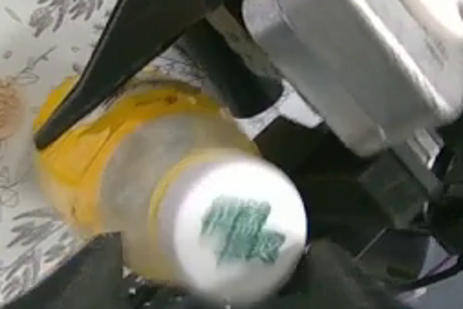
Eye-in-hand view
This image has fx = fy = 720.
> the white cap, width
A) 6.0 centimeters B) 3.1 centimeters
B
